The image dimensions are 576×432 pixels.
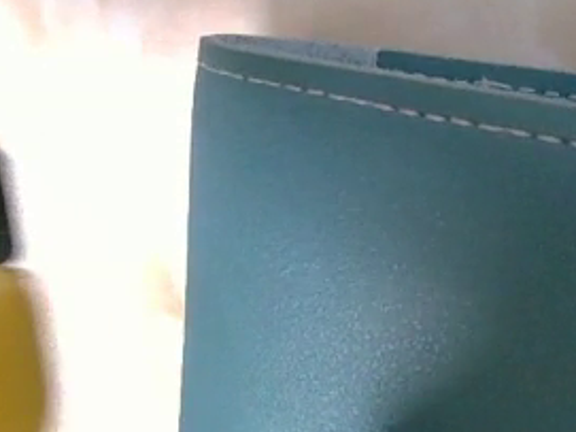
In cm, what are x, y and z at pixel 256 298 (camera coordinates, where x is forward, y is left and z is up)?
(10.6, 0.4, -1.0)

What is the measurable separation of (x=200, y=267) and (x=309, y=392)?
0.02 meters

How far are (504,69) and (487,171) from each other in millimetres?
22

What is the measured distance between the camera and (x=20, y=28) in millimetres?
159

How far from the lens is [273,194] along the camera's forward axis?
0.333ft

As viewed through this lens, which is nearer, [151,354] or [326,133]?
[326,133]

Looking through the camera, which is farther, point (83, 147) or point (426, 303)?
point (83, 147)

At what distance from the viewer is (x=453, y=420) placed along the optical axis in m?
0.09

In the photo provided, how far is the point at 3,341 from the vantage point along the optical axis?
0.07 m

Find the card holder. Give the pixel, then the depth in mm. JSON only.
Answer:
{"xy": [453, 296], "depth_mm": 85}

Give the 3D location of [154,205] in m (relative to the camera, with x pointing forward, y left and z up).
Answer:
(0.144, 0.022, 0.002)

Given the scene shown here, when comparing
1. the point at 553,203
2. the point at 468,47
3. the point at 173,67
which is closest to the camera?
the point at 553,203

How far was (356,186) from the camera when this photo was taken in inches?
3.63

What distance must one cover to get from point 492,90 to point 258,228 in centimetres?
3.6

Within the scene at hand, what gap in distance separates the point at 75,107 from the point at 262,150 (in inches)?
2.46

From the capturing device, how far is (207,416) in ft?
0.38

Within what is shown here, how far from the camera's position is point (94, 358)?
160 mm

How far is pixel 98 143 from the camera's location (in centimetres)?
15.0
